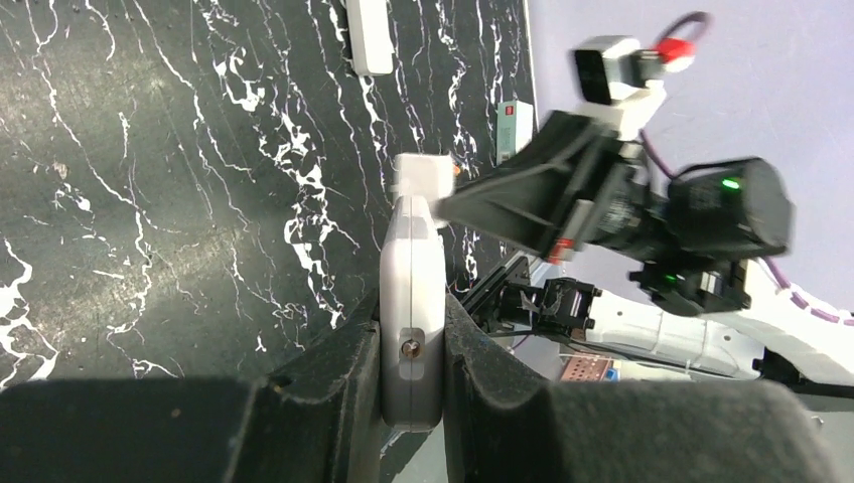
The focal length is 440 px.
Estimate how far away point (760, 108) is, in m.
0.62
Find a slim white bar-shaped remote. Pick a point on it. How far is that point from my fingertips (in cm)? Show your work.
Where the fingertips would meet: pixel (412, 297), depth ≈ 14.9 cm
Slim white bar-shaped remote: pixel (372, 47), depth ≈ 40.1 cm
Ahead = object depth - fingertip depth = 40.1 - 14.9 = 25.2 cm
Right of the fingertips ≈ -4.1 cm
Down from the fingertips ≈ -20.1 cm
Straight-line distance = √(ahead² + right² + down²) = √(25.2² + (-4.1)² + (-20.1)²) = 32.5 cm
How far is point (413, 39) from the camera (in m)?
0.48
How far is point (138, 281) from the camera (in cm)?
28.2
